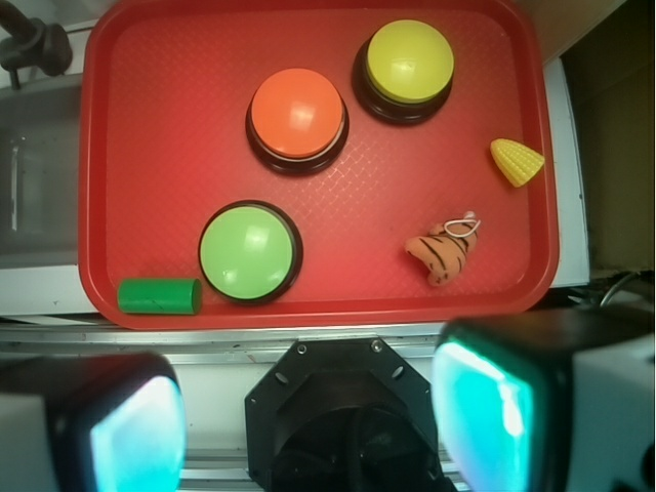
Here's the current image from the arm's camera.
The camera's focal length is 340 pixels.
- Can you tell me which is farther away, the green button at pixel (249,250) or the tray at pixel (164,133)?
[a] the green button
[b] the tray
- b
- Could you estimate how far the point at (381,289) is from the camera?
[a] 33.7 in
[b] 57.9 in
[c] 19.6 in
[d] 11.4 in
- d
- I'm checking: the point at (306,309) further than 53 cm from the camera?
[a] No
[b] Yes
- a
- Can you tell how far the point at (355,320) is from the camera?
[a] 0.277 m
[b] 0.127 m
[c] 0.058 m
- a
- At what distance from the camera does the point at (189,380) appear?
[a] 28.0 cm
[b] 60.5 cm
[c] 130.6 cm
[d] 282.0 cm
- a
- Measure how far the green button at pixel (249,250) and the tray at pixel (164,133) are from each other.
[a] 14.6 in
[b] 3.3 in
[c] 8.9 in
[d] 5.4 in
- d
